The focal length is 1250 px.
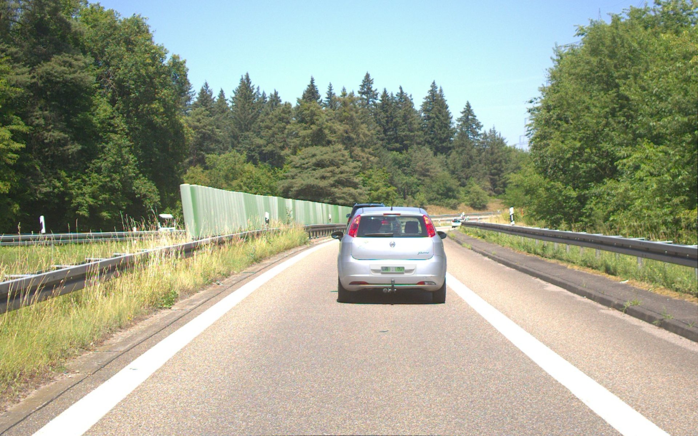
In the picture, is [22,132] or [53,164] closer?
[22,132]

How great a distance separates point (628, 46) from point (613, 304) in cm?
3679

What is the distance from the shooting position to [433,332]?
14952mm

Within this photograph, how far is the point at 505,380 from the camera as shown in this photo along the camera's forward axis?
10.9 meters

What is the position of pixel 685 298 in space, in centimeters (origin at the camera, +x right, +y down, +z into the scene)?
(494, 123, 1816)

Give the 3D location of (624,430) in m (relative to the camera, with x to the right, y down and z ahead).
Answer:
(1.91, 1.48, 8.60)

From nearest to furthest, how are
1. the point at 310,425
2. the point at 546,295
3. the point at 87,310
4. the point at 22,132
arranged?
the point at 310,425, the point at 87,310, the point at 546,295, the point at 22,132

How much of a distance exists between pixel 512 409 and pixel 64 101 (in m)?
65.1

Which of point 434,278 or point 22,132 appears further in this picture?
point 22,132

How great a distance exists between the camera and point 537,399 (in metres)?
9.87

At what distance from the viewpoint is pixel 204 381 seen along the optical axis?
10680 millimetres

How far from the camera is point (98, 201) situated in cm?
7160

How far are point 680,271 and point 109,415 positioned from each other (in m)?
13.7

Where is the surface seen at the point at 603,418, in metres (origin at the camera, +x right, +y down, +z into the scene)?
(1.86, 1.47, 9.01)

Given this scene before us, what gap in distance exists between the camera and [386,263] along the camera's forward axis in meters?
17.7

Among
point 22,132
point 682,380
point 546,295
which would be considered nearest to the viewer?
point 682,380

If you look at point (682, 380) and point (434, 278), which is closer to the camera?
point (682, 380)

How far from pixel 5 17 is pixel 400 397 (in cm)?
6217

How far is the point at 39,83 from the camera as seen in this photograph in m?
68.0

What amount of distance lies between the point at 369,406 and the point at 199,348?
12.8 ft

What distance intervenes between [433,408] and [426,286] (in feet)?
27.1

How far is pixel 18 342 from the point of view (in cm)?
1070

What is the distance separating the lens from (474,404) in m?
9.64
